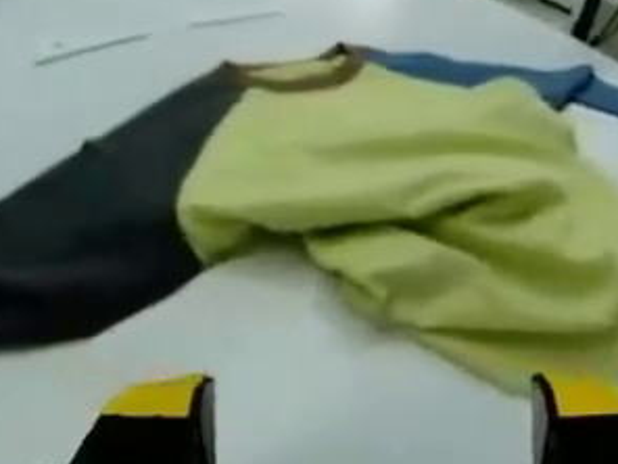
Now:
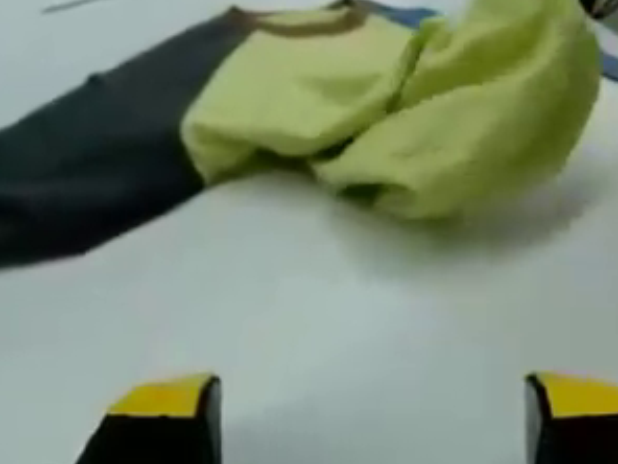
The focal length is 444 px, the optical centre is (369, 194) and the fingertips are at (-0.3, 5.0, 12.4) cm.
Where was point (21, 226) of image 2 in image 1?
[22, 308]
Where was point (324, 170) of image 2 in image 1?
[321, 248]
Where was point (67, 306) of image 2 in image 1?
[73, 390]
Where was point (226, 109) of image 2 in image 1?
[221, 180]
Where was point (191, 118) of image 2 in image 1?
[186, 191]
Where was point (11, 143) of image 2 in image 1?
[6, 217]
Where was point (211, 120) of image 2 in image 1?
[206, 193]
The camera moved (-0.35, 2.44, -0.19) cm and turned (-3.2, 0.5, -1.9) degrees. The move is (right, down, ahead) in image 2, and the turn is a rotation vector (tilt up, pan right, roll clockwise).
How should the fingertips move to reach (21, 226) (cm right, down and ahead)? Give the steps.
Same point in image 1: (22, 308)
Lens distortion: too large to triangulate
Depth by eye ≈ 15.6 cm
Right of the camera ≈ -15.9 cm
Down from the camera ≈ 1.5 cm
Offset = (right, down, depth) - fingertips = (-15.9, 1.5, 15.6) - (-0.3, 5.0, 12.4) = (-15.6, -3.5, 3.2) cm
Between the fingers? no
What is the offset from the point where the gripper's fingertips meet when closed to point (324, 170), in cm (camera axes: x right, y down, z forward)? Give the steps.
Same point in image 1: (321, 248)
Lens distortion: small
Without the rotation = (321, 248) rotated by (3.2, -0.5, 1.9) degrees = (316, 221)
Disparity in y = 221 - 170 = 51 px
Pixels from centre = 221 - 194 = 27 px
Depth = (focal length * move down - pixels from centre * move ahead) / disparity = (444 * 2.44 - 27 * (-0.19)) / 51 = (1083.36 - (-5.13)) / 51 = 1088.49 / 51 = 21.3 cm
Right of the camera = (x - centre x) * depth / focal length = (324 - 369) * 21.3 / 444 = -2.2 cm
Down from the camera = (y - centre y) * depth / focal length = (170 - 194) * 21.3 / 444 = -1.2 cm
Offset = (right, down, depth) - fingertips = (-2.2, -1.2, 21.3) - (-0.3, 5.0, 12.4) = (-1.9, -6.2, 8.9) cm
Between the fingers? no
